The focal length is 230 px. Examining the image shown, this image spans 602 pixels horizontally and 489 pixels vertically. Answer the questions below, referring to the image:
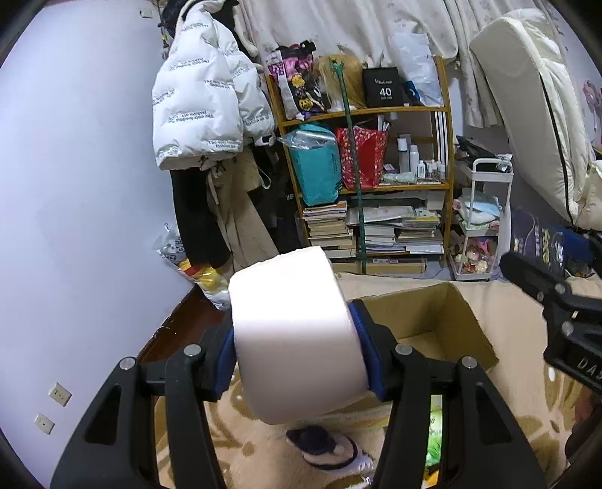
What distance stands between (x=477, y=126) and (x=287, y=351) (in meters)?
1.213

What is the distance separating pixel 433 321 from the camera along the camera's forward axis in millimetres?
304

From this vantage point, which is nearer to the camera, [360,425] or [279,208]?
[360,425]

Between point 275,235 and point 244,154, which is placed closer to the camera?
point 244,154

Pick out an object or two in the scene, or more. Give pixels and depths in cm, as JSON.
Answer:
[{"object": "tissue roll", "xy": [294, 335], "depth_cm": 8.7}]

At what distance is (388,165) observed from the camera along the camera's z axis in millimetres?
993

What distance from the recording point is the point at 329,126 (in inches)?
32.93

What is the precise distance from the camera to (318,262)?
108 mm

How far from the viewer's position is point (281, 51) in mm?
620

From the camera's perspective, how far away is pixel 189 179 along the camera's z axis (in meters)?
0.802

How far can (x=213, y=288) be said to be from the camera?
1060mm

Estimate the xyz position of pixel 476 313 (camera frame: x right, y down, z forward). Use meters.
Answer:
(0.332, 0.126, 0.321)

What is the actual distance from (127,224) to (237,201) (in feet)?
1.661

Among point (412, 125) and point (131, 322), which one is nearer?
point (131, 322)

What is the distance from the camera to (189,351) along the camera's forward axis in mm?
73

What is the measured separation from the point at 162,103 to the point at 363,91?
0.728 metres

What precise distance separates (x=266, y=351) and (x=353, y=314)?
0.136ft

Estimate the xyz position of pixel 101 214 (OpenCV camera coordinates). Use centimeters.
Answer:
(-79.3, -12.3, 68.1)
